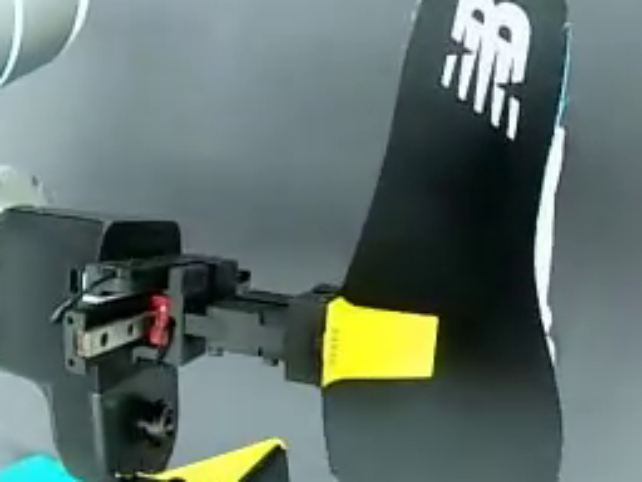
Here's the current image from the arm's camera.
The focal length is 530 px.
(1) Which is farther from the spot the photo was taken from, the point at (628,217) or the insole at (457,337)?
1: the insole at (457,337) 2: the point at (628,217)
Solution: 2
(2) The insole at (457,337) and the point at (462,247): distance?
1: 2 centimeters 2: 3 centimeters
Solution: 2
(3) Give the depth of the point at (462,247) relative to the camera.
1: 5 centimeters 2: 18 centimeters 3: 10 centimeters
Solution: 2
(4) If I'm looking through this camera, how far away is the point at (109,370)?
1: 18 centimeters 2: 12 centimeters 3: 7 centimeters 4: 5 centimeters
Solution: 1
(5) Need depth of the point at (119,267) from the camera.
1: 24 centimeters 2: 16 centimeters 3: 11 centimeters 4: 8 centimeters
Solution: 2
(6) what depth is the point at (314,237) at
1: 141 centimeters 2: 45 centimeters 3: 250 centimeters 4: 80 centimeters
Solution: 2
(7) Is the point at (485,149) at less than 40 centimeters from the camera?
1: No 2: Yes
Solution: 2
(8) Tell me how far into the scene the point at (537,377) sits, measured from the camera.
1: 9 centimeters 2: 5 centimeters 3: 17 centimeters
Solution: 3
